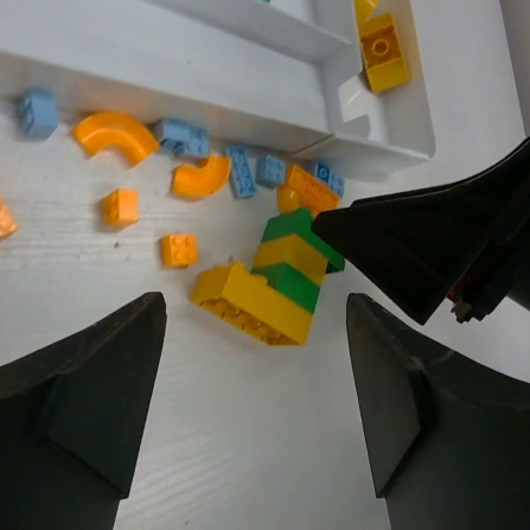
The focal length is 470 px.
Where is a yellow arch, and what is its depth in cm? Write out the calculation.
Location: (104, 129)
Edge pixels: (74, 127), (158, 146)
Size in the image = √((158 − 74)² + (146 − 127)²) = 86 px
Physical size ≈ 4.2 cm
Distance = focal length × physical size / size in the image = 470 × 4.2 / 86 = 23.0 cm
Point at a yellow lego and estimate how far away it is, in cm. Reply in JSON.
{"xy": [236, 295], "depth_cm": 23.9}
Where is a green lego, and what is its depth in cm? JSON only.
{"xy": [294, 222], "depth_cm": 28.1}
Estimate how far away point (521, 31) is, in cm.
72.0
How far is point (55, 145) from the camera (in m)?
0.219
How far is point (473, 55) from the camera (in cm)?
59.6
